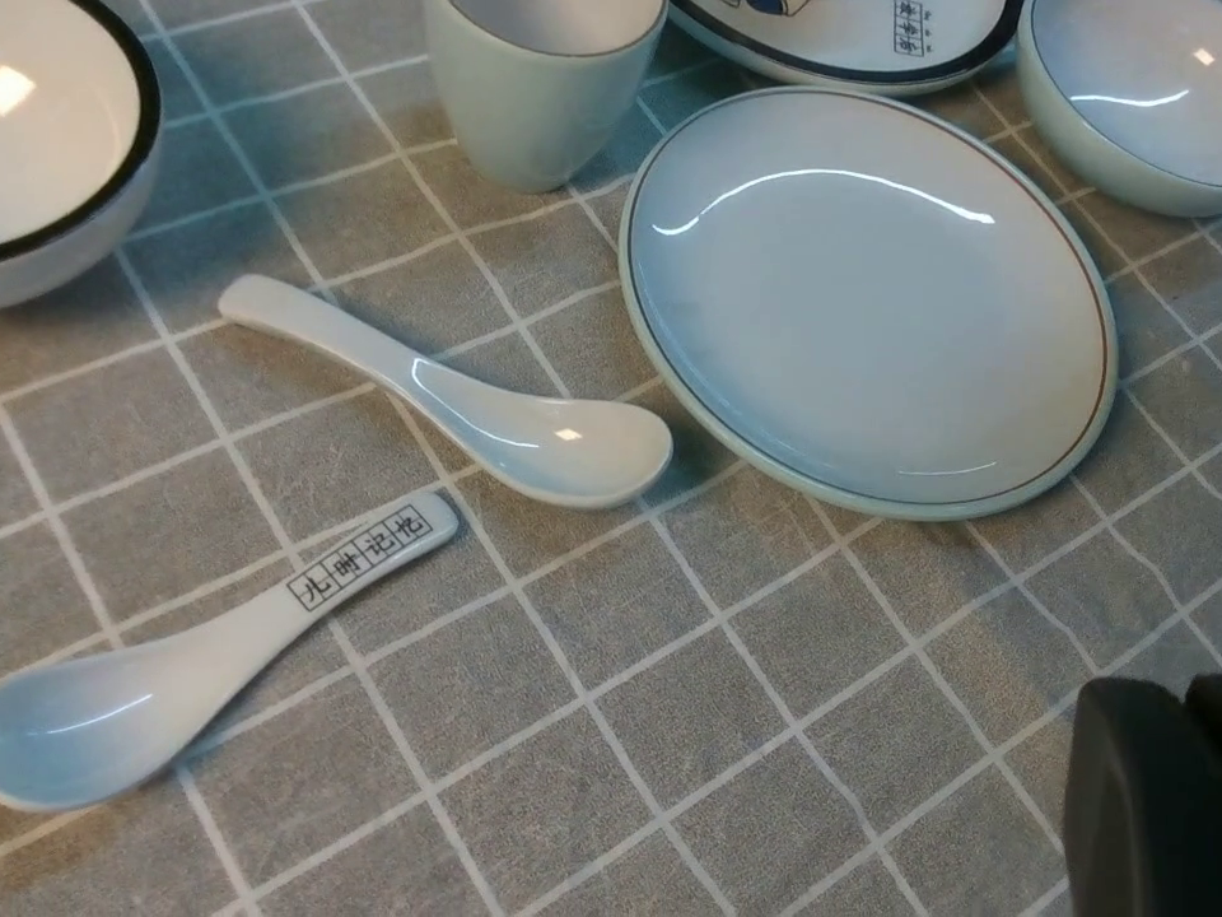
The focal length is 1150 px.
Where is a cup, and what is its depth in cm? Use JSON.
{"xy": [541, 61], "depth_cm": 33.3}
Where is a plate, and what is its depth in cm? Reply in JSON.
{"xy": [868, 301], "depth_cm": 41.5}
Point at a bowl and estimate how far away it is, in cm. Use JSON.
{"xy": [32, 87], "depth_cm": 33.3}
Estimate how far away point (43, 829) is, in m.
0.274
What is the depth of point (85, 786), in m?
0.262
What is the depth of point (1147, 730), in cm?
10.2
